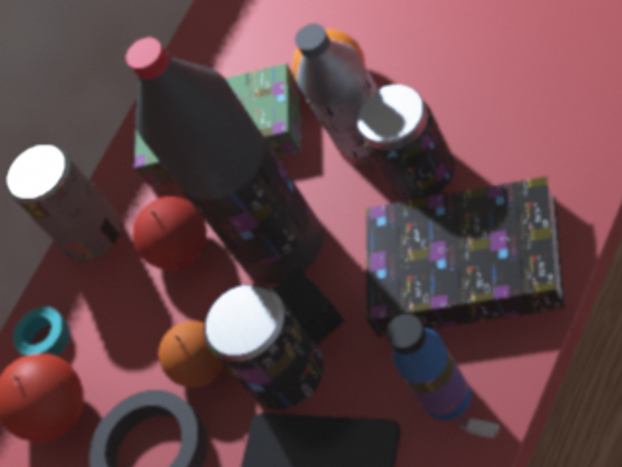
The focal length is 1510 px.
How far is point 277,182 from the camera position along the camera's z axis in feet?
4.461

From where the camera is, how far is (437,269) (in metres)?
1.353

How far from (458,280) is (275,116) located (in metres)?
0.286

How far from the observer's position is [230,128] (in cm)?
127.8

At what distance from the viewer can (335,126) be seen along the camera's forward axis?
1.436 meters

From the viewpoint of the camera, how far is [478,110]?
57.99 inches

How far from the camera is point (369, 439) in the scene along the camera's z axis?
1.322 m

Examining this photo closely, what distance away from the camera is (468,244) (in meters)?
1.356

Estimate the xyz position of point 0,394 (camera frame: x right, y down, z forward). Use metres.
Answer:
(-0.284, 0.147, 1.407)

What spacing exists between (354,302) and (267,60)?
0.325m

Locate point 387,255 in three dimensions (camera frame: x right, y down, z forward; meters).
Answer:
(0.070, 0.020, 1.380)

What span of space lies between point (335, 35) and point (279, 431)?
0.404 metres

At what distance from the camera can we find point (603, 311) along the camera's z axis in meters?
2.092

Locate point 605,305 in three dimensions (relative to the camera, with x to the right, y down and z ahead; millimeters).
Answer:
(410, 101, 2096)

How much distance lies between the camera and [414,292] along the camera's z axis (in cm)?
134.9
